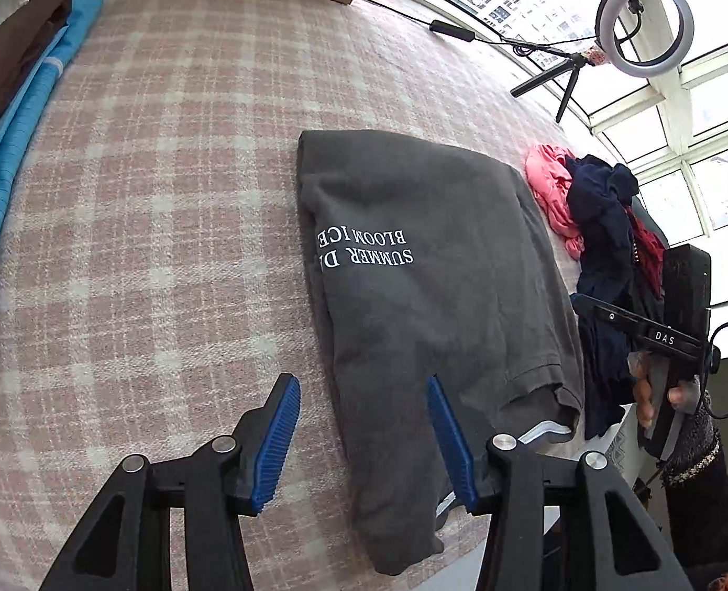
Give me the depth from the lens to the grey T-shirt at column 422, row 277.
7.0 inches

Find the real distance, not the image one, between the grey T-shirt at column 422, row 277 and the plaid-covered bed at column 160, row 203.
5.9 inches

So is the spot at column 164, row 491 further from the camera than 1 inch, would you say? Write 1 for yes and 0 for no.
1

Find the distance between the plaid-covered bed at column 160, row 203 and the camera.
5.5 inches

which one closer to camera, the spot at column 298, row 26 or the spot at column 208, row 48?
the spot at column 208, row 48

